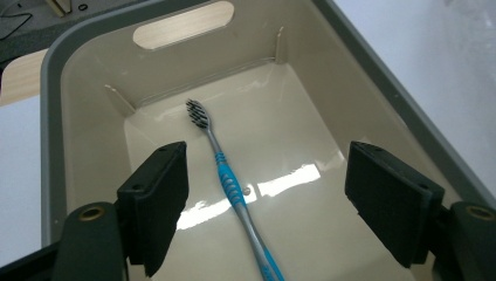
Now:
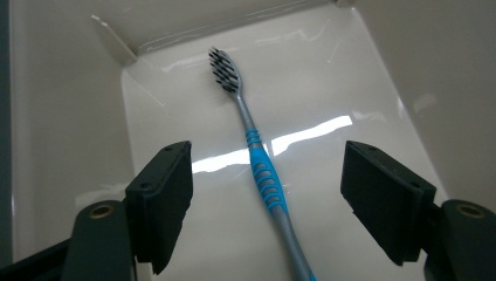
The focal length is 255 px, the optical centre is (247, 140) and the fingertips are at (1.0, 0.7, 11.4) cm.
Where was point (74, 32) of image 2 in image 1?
[94, 97]
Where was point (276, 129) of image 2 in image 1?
[239, 156]
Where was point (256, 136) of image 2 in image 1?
[222, 157]
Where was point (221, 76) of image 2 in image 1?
[195, 117]
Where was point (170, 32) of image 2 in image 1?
[159, 90]
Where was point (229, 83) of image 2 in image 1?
[201, 122]
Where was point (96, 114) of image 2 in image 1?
[108, 150]
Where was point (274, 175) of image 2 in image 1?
[235, 182]
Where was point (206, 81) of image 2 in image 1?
[185, 122]
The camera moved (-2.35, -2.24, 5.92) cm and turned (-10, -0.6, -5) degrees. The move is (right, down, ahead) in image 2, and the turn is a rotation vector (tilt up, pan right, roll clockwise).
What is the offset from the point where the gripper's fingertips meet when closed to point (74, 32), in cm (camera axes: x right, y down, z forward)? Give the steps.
In image 1: (94, 97)
Lens distortion: small
With the camera's turn undone = (94, 97) rotated by (10, 0.6, 5) degrees = (96, 36)
Shift in x = 96 − 74 = 22 px
Pixels from centre = 96 − 247 = -151 px
Depth = (focal length × move right − pixels from centre × move ahead) / shift = (255 × (-2.35) − (-151) × 5.92) / 22 = (-599.25 − (-893.92)) / 22 = 294.67 / 22 = 13.4 cm
Right of the camera ≈ -9.2 cm
Down from the camera ≈ -5.8 cm
From the fingertips = (right, down, depth) − fingertips = (-9.2, -5.8, 13.4) − (1.0, 0.7, 11.4) = (-10.2, -6.5, 2.0) cm
Is that point where the fingertips would close? no
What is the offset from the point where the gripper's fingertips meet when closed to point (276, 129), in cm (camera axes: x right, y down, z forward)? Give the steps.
In image 1: (239, 156)
Lens distortion: small
With the camera's turn undone = (239, 156) rotated by (10, 0.6, 5) degrees = (242, 111)
Shift in x = 242 − 276 = -34 px
Pixels from centre = 242 − 247 = -5 px
Depth = (focal length × move right − pixels from centre × move ahead) / shift = (255 × (-2.35) − (-5) × 5.92) / (-34) = (-599.25 − (-29.6)) / (-34) = -569.65 / (-34) = 16.8 cm
Right of the camera = (x − centre x) × depth / focal length = (276 − 247) × 16.8 / 255 = 1.9 cm
Down from the camera = (y − centre y) × depth / focal length = (129 − 140) × 16.8 / 255 = -0.7 cm
From the fingertips = (right, down, depth) − fingertips = (1.9, -0.7, 16.8) − (1.0, 0.7, 11.4) = (0.9, -1.4, 5.4) cm
Is that point where the fingertips would close? no
